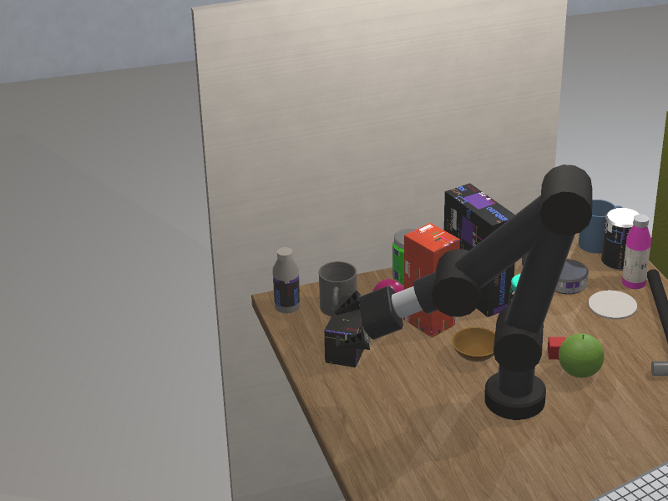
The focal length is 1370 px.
the can at 573,278 distance from viewpoint: 9.0 feet
measured depth of the coaster at 612,305: 8.9 feet
less depth (pixel 663,72 vs the bowl at 474,343): the bowl at 474,343
depth reading for pixel 659,392: 8.1 feet
viewer distance to pixel 576,276: 9.0 feet
pixel 93,416 camera distance: 12.8 feet
the bowl at 474,343 to the can at 573,278 dist: 0.9 feet
